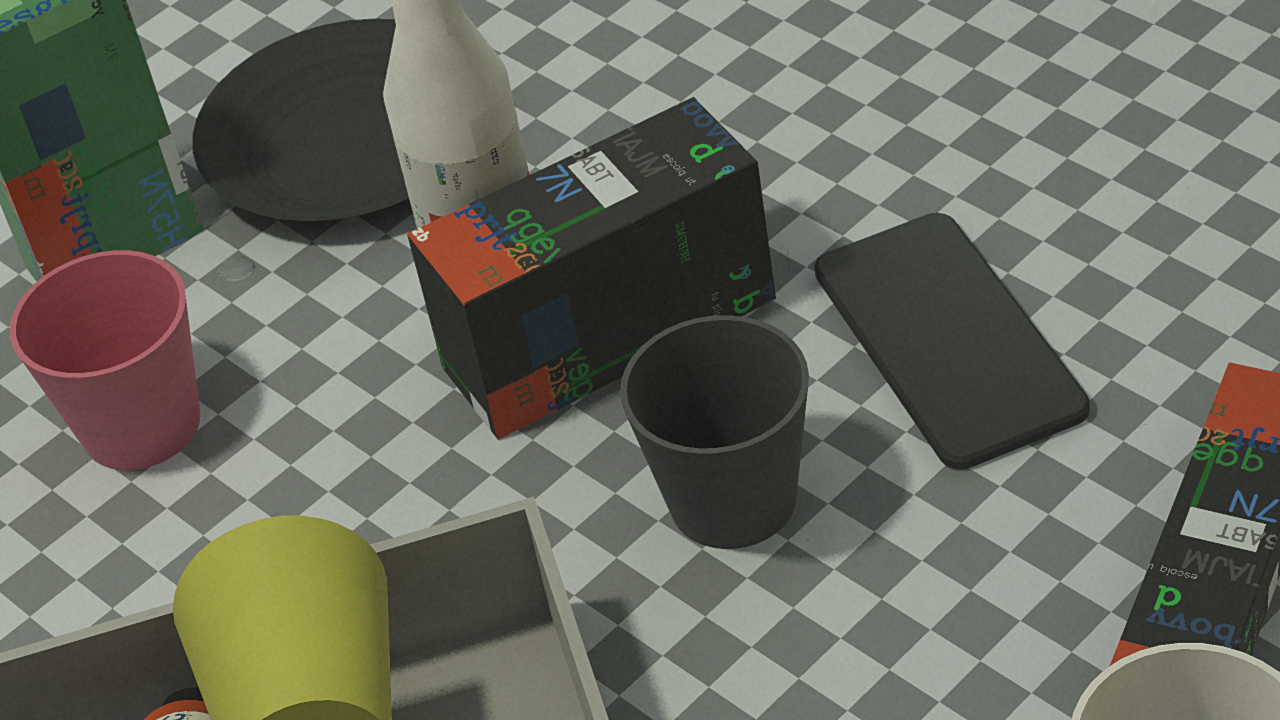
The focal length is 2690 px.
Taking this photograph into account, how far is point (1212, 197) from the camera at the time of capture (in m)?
1.354

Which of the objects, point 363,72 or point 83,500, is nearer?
point 83,500

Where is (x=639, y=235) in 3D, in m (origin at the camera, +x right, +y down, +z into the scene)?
(0.000, -0.059, 1.267)

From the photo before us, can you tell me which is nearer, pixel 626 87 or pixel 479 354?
pixel 479 354

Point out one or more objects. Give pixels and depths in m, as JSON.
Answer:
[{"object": "phone", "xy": [951, 341], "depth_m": 1.297}, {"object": "coin", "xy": [236, 268], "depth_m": 1.410}]

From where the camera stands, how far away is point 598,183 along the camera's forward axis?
1.281 m

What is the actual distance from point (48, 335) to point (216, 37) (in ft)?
0.983

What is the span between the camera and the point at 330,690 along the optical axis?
3.448 ft

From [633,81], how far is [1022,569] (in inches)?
16.00

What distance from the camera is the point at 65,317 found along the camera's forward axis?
1321 millimetres

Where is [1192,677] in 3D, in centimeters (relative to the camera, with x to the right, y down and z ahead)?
(21.2, 12.2, 103.2)

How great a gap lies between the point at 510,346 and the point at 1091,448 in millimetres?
275

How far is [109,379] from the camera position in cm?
125.9

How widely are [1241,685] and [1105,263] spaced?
1.154 feet

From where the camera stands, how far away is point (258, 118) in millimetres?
1482

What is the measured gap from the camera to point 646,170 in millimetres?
1283

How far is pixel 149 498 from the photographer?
130.6 centimetres

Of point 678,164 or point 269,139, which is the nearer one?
point 678,164
